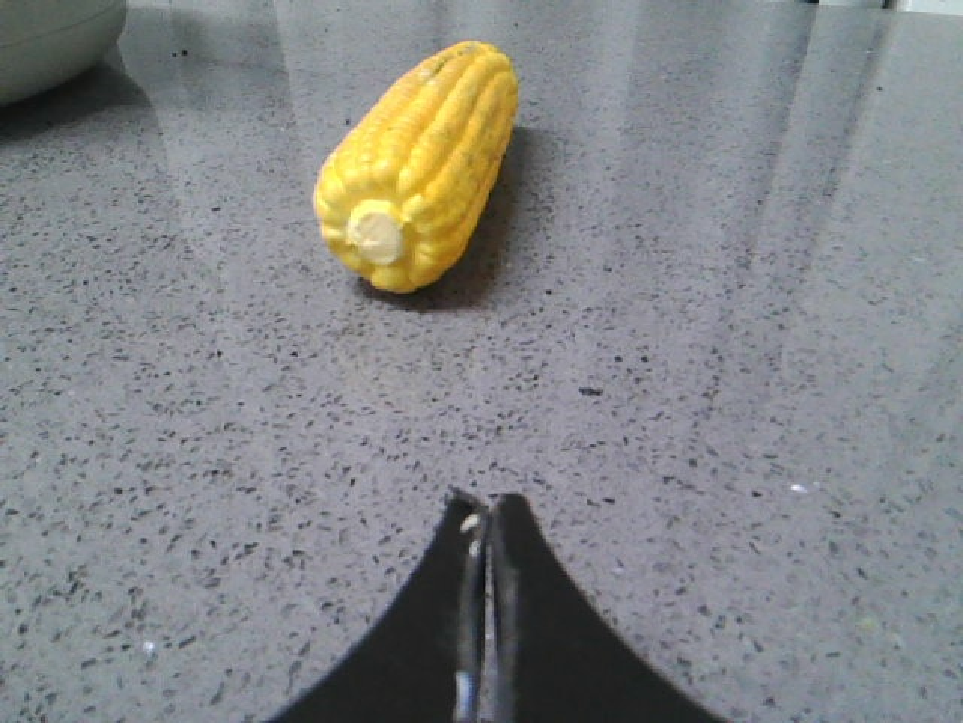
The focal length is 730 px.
Say how far the tool tip is from the bright yellow corn cob. Report lengths in inches.
=> approx. 4.8 inches
